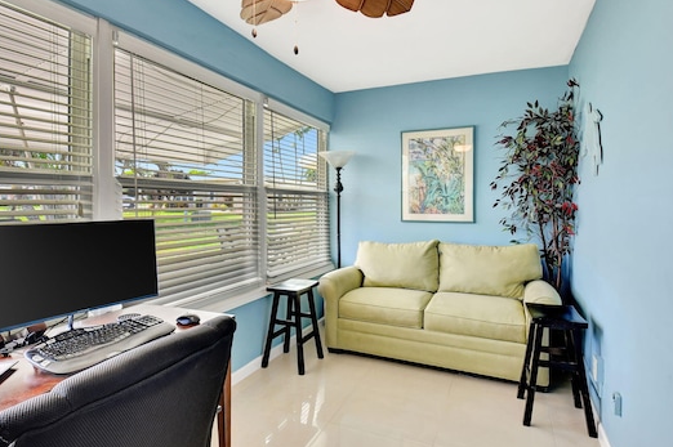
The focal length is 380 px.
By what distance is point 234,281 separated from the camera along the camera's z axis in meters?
2.88

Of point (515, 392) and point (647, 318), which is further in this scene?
point (515, 392)

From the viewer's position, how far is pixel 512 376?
2.68 meters

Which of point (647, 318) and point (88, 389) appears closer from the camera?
point (88, 389)

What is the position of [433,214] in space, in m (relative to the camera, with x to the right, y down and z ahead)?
(0.99, -0.09, 3.83)

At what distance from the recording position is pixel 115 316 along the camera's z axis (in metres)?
1.82

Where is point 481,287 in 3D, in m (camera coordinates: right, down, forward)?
(1.24, 0.55, 3.21)

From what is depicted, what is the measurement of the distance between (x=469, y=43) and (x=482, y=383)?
258 cm

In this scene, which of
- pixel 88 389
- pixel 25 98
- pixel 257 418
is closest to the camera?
pixel 88 389

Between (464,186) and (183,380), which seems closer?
(183,380)

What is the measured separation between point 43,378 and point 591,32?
3334mm

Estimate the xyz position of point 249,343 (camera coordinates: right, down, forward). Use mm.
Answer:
(-667, 919, 2905)

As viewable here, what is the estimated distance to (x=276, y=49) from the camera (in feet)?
9.93

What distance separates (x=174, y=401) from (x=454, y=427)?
1.97 m

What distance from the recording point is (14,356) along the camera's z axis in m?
1.36

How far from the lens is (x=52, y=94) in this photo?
1745mm

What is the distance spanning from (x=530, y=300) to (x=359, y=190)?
6.93 ft

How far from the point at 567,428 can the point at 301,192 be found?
2.77 metres

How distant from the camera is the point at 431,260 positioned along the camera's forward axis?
11.4ft

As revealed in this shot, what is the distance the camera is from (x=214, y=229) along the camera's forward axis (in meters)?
2.70

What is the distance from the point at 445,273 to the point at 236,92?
2.32m

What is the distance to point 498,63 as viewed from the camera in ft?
10.9

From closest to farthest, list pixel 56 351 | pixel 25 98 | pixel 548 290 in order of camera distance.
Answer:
pixel 56 351 < pixel 25 98 < pixel 548 290
